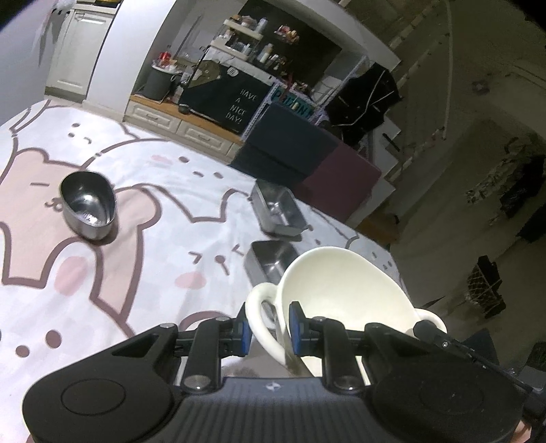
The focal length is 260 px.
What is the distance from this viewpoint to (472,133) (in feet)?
6.870

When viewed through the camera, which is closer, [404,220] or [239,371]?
[239,371]

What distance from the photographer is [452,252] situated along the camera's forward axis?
2.235 m

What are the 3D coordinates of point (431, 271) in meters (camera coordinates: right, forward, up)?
(1.762, 2.416, -0.255)

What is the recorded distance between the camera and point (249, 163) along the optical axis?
1259 mm

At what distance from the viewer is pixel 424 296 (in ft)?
7.886

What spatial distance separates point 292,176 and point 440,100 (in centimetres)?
177.5

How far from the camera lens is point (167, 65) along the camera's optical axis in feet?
4.829

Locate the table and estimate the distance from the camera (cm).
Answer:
[143,238], 34.1 cm

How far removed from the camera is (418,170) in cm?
243.8

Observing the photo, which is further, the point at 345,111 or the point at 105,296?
the point at 345,111

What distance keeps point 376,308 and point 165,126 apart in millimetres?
2123

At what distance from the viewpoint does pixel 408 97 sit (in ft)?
5.496

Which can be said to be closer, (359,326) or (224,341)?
(224,341)

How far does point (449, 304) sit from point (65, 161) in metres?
2.884

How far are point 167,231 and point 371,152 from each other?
217.5 centimetres

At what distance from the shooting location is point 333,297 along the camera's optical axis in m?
0.208

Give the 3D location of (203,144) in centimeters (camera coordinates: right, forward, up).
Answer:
(-57.1, 195.7, 87.1)
